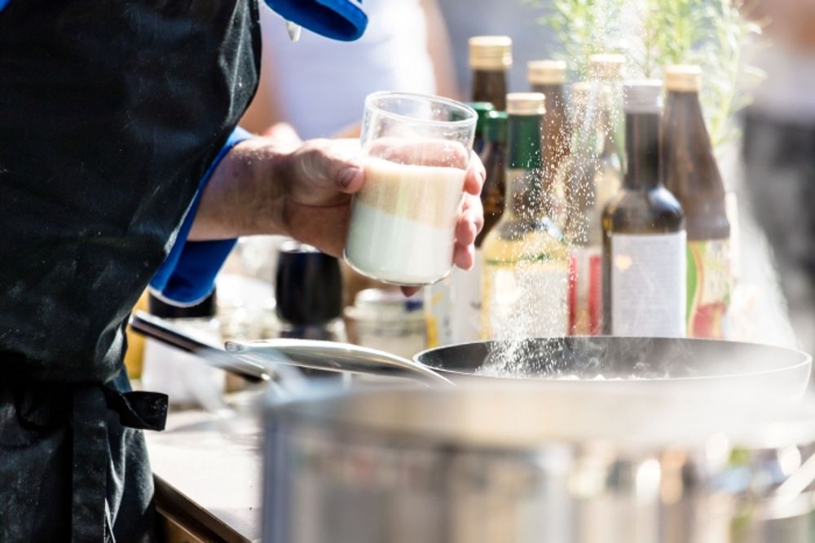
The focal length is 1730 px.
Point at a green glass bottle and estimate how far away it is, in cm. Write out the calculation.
Location: (525, 241)
Edges: (525, 94), (525, 337)
Size in the image = 337 - 94 = 243 px
Real size: about 18.4 cm
Depth = focal length * real size / size in the image = 1730 * 18.4 / 243 = 131.0 cm
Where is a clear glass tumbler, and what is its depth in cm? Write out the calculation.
Location: (410, 187)
Edges: (394, 283), (425, 95)
Size in the image = sqrt((425 - 394)^2 + (283 - 95)^2) = 191 px
Real size: about 13.3 cm
Depth = focal length * real size / size in the image = 1730 * 13.3 / 191 = 120.5 cm
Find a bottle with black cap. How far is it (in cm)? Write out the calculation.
Location: (644, 231)
Edges: (641, 82), (644, 334)
Size in the image = sqrt((644 - 641)^2 + (334 - 82)^2) = 252 px
Real size: about 19.6 cm
Depth = focal length * real size / size in the image = 1730 * 19.6 / 252 = 134.6 cm
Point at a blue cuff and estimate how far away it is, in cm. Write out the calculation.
Location: (194, 255)
Edges: (176, 302), (236, 128)
Size in the image = sqrt((236 - 176)^2 + (302 - 128)^2) = 184 px
Real size: about 14.8 cm
Depth = focal length * real size / size in the image = 1730 * 14.8 / 184 = 139.2 cm
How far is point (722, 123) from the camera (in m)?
1.500
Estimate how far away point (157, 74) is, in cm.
113.3
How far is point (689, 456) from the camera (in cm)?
73.5
